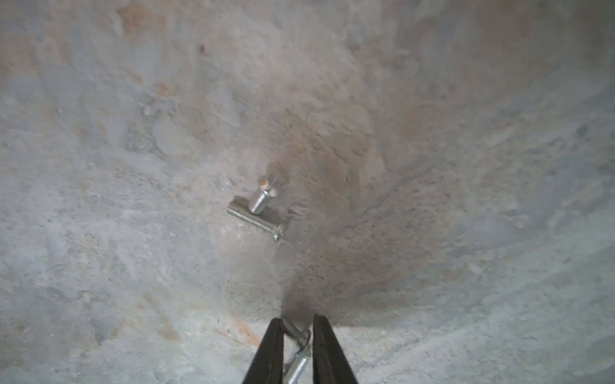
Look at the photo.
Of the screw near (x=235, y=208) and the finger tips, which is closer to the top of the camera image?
The screw near (x=235, y=208) is closer to the top edge than the finger tips.
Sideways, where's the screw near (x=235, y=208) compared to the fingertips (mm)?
Approximately 24 mm left.
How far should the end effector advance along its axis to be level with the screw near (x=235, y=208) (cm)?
The screw near (x=235, y=208) is 0.9 cm ahead.
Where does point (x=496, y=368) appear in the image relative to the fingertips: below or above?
In the image, point (x=496, y=368) is below the fingertips.
